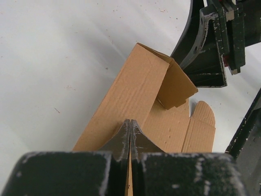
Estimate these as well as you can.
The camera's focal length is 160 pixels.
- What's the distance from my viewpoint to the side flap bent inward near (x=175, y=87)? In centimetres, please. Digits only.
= 23.0
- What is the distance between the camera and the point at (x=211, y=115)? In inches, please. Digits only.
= 11.8
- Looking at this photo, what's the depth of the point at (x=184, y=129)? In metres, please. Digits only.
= 0.271
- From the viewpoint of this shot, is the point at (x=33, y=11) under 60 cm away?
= yes
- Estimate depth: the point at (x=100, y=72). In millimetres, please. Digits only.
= 268
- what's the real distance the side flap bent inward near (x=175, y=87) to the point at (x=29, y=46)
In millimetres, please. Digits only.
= 235
